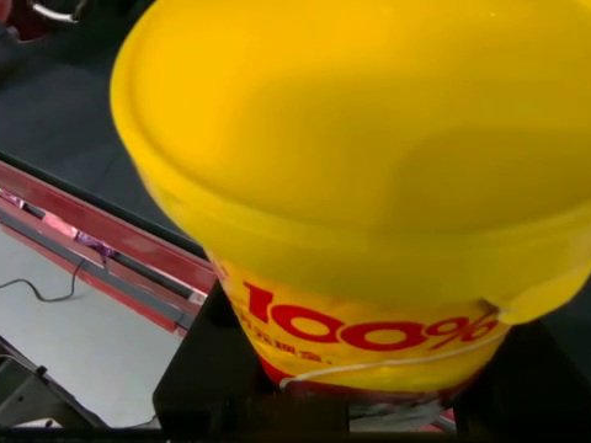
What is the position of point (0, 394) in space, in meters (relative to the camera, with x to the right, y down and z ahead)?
(-0.319, 0.188, 0.465)

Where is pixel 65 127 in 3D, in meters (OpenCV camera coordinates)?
(-0.256, -0.106, 0.473)

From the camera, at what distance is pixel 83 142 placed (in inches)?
17.90

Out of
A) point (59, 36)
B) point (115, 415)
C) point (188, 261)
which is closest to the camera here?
point (188, 261)

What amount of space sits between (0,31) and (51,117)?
246 millimetres

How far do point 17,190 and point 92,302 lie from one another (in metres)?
1.019

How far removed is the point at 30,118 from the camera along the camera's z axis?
49.2 cm

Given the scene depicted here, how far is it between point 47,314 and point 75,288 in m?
0.119

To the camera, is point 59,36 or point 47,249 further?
point 47,249

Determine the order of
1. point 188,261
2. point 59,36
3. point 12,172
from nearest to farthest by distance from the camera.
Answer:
1. point 188,261
2. point 12,172
3. point 59,36

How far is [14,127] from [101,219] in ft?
0.637

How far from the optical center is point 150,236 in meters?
0.370

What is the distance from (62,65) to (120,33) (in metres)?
0.083

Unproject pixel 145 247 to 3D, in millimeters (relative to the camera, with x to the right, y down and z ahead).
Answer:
(-136, 24, 382)

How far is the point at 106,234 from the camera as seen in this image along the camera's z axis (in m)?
0.406

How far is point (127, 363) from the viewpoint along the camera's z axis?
1.252 meters

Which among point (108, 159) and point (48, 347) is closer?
point (108, 159)

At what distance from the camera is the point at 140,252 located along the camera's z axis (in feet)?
1.274

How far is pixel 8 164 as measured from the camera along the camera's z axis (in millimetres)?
466

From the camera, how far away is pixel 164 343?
1.246m

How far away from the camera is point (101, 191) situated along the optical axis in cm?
41.2

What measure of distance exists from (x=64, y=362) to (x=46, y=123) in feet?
3.535

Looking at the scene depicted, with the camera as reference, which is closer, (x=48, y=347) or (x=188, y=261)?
(x=188, y=261)
